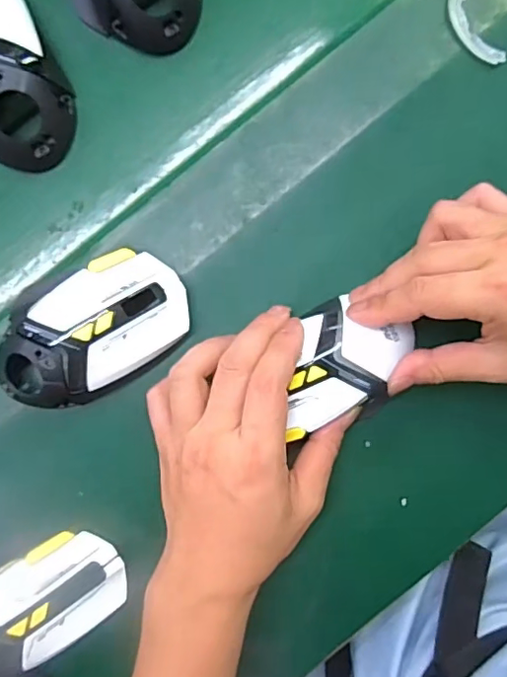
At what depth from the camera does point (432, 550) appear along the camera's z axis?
36.6 centimetres

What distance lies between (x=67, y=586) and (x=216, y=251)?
217 millimetres

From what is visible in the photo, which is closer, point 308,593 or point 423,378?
point 423,378

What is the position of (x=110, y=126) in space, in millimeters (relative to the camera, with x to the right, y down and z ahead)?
(-88, -132, 355)

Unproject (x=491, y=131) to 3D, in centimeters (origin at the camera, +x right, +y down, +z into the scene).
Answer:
(15.4, -13.3, 34.8)

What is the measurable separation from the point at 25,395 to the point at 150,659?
16.6cm

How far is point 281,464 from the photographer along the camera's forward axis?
297 mm

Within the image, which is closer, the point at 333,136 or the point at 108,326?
the point at 108,326

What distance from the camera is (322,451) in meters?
0.328

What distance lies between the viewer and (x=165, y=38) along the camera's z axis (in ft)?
1.124

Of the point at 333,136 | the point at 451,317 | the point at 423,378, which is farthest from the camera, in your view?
the point at 333,136

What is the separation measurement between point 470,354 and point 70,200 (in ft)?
0.850

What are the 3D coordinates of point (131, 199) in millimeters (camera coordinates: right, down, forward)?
(-75, -87, 354)

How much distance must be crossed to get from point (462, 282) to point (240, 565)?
19.1cm

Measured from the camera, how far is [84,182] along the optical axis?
0.355 metres

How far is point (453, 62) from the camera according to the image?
341 mm

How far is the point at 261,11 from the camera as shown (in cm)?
35.6

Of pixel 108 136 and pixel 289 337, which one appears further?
pixel 108 136

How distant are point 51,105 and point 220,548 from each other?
273mm

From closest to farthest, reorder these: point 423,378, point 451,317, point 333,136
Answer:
point 451,317
point 423,378
point 333,136

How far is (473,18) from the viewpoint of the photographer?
0.339 meters

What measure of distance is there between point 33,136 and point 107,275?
0.323 feet

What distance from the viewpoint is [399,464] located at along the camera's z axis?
35.2cm
